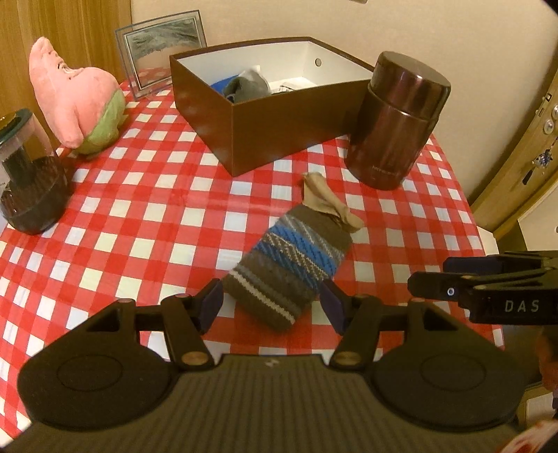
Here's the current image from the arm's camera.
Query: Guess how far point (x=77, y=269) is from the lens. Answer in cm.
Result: 25.5 centimeters.
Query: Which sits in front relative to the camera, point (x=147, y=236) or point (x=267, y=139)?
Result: Point (x=147, y=236).
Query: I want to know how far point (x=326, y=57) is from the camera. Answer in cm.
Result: 50.5 centimeters.
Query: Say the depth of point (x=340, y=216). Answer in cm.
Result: 31.9 centimeters.
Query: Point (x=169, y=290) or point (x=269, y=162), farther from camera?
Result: Point (x=269, y=162).
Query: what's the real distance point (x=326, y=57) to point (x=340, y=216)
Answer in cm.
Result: 41.6 centimeters.
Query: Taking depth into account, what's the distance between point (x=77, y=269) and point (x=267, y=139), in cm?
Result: 30.7 centimeters.
